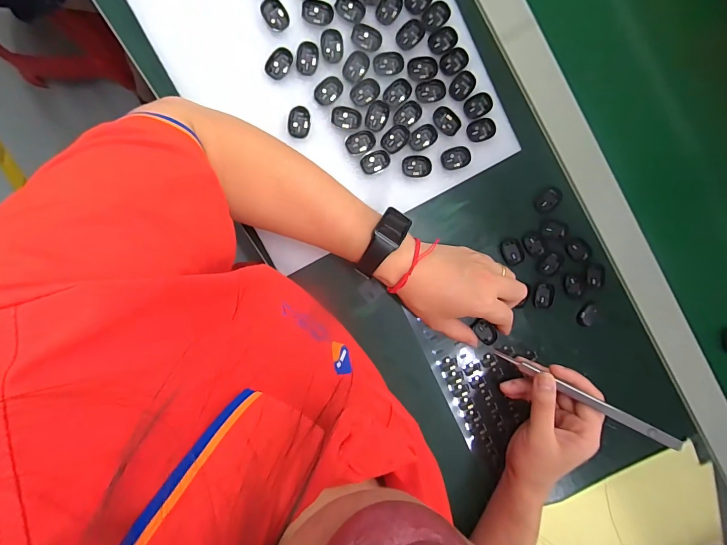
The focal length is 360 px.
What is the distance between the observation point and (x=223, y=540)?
0.403ft

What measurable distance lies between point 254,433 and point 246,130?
0.229m

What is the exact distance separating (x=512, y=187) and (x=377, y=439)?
0.272 metres

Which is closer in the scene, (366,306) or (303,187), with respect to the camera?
(303,187)

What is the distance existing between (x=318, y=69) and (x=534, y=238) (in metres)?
0.264

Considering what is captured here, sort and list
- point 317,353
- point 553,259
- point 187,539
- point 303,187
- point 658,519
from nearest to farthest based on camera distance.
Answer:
point 187,539 < point 317,353 < point 303,187 < point 553,259 < point 658,519

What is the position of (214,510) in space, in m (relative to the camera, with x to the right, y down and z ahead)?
(-0.053, 0.084, 0.127)

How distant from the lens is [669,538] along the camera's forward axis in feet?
1.368

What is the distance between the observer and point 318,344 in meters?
0.248

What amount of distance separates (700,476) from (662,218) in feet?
2.649

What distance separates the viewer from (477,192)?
357 millimetres

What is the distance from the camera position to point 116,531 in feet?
0.374

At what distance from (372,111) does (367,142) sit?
2.8cm

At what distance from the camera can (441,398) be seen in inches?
14.93

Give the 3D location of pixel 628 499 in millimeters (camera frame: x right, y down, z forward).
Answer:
(310, 266, 424)

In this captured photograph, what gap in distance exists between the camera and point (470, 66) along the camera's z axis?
0.336 m

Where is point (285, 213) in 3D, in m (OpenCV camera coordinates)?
(-0.060, -0.046, 0.281)

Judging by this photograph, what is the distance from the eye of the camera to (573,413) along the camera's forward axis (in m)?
0.335

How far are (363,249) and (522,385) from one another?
0.213 metres

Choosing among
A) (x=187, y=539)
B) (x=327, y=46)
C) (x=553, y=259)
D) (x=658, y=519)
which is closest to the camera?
(x=187, y=539)

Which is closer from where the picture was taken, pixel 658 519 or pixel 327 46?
pixel 327 46

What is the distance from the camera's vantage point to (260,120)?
0.327 meters

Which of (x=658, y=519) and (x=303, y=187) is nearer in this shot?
(x=303, y=187)
